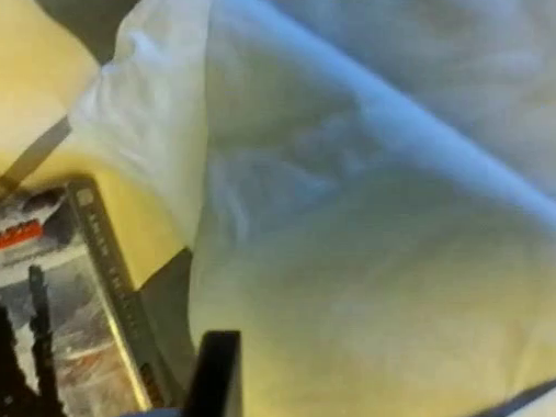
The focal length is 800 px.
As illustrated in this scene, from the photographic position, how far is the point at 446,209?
0.881 feet

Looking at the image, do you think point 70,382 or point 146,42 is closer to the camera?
point 146,42

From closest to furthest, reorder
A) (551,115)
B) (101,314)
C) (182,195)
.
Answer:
(551,115) < (182,195) < (101,314)

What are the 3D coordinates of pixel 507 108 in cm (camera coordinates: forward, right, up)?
(26.4, 7.5, 3.2)

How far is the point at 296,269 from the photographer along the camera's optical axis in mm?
293

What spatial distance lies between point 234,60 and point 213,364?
0.559 ft

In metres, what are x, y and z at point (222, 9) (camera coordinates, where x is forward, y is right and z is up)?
(0.294, -0.020, 0.070)

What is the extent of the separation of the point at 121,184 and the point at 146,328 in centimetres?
6.6

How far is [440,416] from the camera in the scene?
28.6cm

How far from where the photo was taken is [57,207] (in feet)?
1.183

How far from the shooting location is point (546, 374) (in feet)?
0.869

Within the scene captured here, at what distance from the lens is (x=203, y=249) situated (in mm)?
308

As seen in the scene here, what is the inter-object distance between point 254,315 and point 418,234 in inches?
2.89

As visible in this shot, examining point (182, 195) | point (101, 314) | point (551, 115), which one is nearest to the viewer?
point (551, 115)

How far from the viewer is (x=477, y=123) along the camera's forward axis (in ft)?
0.872

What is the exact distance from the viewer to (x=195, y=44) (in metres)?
0.301

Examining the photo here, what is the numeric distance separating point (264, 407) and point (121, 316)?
3.05 inches

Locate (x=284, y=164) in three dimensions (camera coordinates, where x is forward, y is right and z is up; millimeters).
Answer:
(285, 2, 15)

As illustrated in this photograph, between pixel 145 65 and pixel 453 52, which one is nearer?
pixel 453 52

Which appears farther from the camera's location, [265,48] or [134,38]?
[134,38]

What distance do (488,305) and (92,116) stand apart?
6.85 inches

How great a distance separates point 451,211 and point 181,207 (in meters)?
0.105

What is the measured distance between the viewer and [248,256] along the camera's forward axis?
0.977ft
